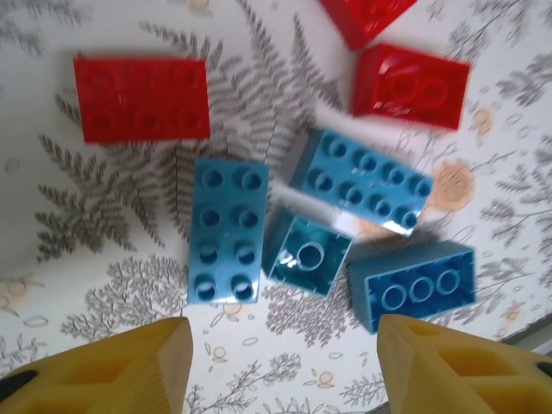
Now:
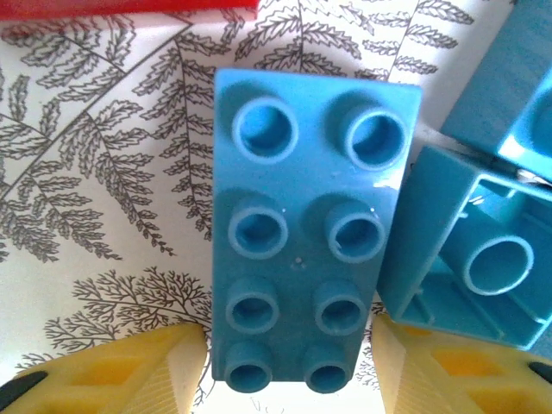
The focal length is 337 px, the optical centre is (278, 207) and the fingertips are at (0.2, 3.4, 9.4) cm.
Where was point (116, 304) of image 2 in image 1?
[129, 279]
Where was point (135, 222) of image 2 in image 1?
[147, 229]
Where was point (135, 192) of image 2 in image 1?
[149, 214]
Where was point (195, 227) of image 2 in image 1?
[177, 231]
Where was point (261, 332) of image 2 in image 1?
[213, 265]
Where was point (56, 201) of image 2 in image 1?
[108, 218]
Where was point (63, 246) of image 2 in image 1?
[106, 244]
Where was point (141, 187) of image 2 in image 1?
[152, 211]
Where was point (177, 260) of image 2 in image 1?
[166, 251]
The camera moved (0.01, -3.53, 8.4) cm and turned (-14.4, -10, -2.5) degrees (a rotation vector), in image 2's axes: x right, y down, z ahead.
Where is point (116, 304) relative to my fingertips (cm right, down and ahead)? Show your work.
In image 1: (129, 279)
Lens distortion: small
With the camera's turn undone = (129, 279) rotated by (14.4, 10, 2.5) degrees = (196, 187)
Parallax in y = 187 - 304 = -117 px
Pixels from centre = 187 - 207 = -20 px
Depth = (focal length * move down - pixels from centre * move ahead) / parallax = (337 * (-3.53) - (-20) * 8.4) / (-117) = (-1189.61 - (-168)) / (-117) = -1021.61 / (-117) = 8.7 cm
Right of the camera = (x - centre x) * depth / focal length = (116 - 278) * 8.7 / 337 = -4.2 cm
Down from the camera = (y - centre y) * depth / focal length = (304 - 207) * 8.7 / 337 = 2.5 cm
Offset = (right, down, depth) - fingertips = (-4.2, 2.5, 8.7) - (0.2, 3.4, 9.4) = (-4.4, -0.9, -0.7) cm
Between the fingers? maybe
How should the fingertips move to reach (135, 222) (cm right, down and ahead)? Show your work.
In image 1: (147, 229)
Lens distortion: small
With the camera's turn undone = (147, 229) rotated by (14.4, 10, 2.5) degrees = (211, 140)
Parallax in y = 140 - 222 = -82 px
Pixels from centre = 140 - 207 = -67 px
Depth = (focal length * move down - pixels from centre * move ahead) / parallax = (337 * (-3.53) - (-67) * 8.4) / (-82) = (-1189.61 - (-562.8)) / (-82) = -626.81 / (-82) = 7.6 cm
Right of the camera = (x - centre x) * depth / focal length = (135 - 278) * 7.6 / 337 = -3.2 cm
Down from the camera = (y - centre y) * depth / focal length = (222 - 207) * 7.6 / 337 = 0.3 cm
Offset = (right, down, depth) - fingertips = (-3.2, 0.3, 7.6) - (0.2, 3.4, 9.4) = (-3.4, -3.1, -1.8) cm
Between the fingers? no
